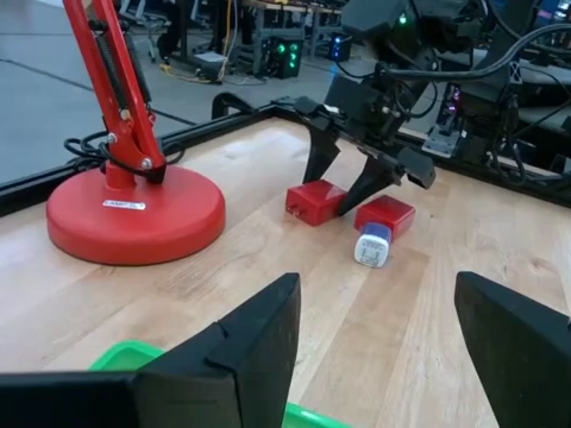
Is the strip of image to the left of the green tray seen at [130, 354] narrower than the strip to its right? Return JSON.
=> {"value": "yes"}
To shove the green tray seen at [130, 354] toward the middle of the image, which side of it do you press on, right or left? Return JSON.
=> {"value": "left"}
